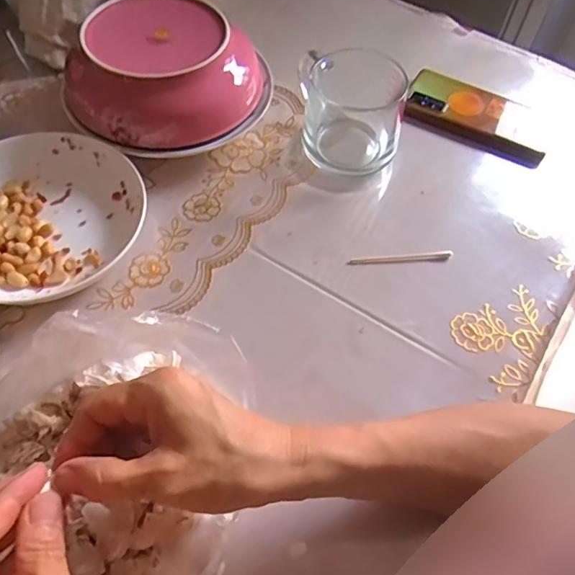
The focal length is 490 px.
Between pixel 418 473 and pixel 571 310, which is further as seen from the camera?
pixel 571 310

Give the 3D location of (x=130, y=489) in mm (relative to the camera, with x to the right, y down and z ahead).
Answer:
(-73, 94, 222)

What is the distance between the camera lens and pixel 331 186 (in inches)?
19.01

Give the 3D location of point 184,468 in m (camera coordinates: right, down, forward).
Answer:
(-0.048, 0.085, 0.223)

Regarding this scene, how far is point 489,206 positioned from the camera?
475mm

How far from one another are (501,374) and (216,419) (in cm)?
25.1

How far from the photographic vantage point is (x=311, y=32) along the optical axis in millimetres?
639

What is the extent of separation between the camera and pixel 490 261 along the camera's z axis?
43.9cm

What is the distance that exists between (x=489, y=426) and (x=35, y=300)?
0.348 m

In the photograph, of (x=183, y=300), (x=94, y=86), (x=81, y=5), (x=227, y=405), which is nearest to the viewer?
(x=227, y=405)

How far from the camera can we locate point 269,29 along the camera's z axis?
2.207ft

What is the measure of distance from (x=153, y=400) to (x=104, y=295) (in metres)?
0.202

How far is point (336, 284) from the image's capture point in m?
0.419

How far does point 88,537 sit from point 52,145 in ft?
1.135

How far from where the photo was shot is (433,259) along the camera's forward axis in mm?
434

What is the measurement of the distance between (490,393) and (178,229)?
302mm

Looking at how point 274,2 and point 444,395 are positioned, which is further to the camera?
point 274,2

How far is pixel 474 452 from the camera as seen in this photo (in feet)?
0.896

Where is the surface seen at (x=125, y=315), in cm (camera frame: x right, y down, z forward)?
(-13.1, 2.3, 40.1)

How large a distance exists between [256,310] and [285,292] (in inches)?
1.18

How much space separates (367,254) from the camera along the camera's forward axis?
1.442 ft

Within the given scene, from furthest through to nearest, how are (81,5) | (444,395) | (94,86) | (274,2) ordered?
(274,2), (81,5), (94,86), (444,395)

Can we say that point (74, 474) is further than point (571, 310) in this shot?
No
